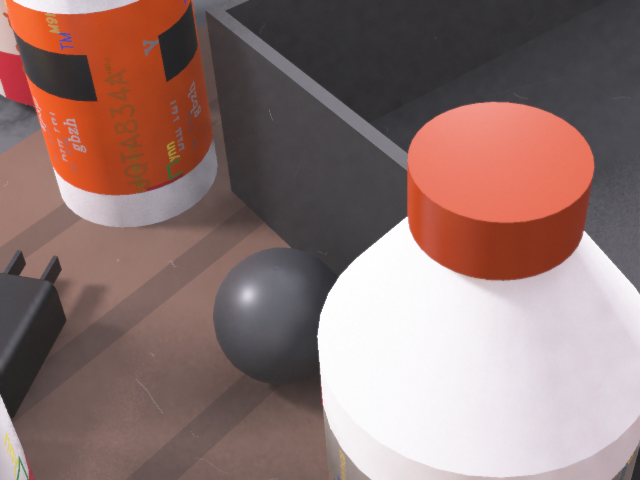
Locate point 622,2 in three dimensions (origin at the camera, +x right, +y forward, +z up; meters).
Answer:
(0.126, 0.459, 0.099)

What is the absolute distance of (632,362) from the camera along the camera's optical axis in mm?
195

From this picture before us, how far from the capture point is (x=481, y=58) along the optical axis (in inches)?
16.93

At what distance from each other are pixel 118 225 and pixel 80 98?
5.5 centimetres

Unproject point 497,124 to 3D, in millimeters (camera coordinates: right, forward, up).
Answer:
(30, 186, 19)

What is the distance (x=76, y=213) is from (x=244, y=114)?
0.08 metres

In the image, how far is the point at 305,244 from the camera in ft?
1.18

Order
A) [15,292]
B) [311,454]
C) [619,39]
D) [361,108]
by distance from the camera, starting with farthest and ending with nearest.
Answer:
[619,39], [361,108], [15,292], [311,454]

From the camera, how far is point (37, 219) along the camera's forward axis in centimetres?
38.7

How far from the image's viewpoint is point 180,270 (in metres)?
0.37

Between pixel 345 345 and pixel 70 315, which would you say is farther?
pixel 70 315

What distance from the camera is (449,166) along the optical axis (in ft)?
0.59

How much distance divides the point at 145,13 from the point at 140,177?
0.06 meters

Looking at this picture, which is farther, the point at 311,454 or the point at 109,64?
the point at 109,64

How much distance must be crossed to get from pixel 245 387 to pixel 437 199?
16.9 centimetres

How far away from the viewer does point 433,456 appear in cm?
18.9

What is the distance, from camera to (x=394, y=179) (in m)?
0.29
